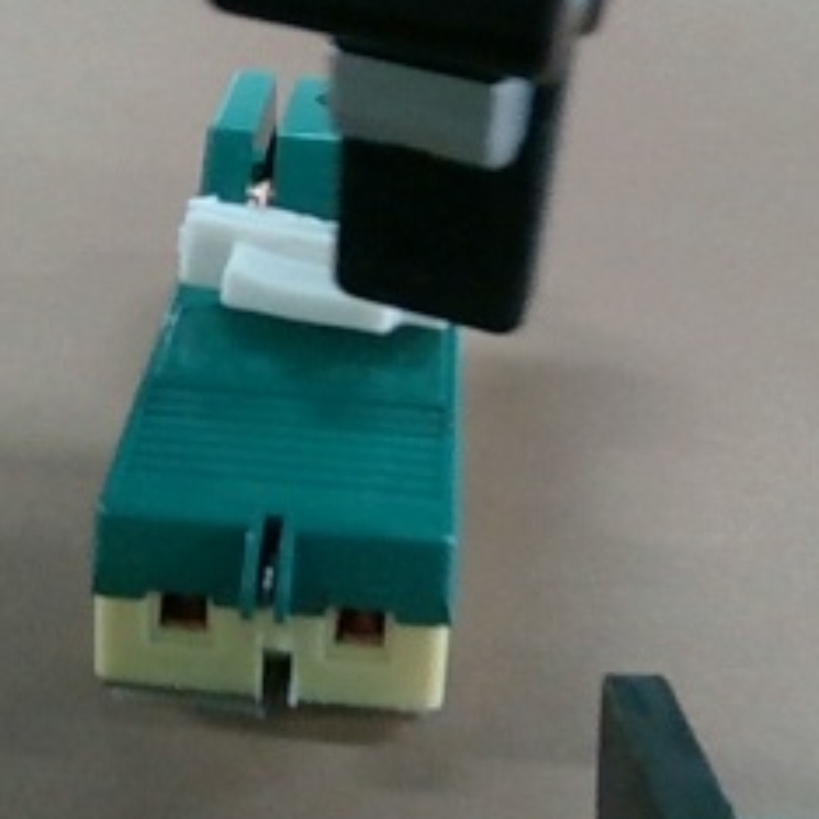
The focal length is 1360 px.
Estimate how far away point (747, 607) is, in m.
0.193
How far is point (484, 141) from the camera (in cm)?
12.1
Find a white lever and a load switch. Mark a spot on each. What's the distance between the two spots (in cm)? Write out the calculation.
White lever: at (253, 257), depth ≈ 17.9 cm
Load switch: at (285, 467), depth ≈ 16.6 cm
Difference across the image ≈ 2.6 cm
Depth difference = 17.9 − 16.6 = 1.3 cm
Total distance = √(difference across the image² + depth difference²) = √(2.6² + 1.3²) = 2.9 cm
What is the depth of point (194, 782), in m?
0.158
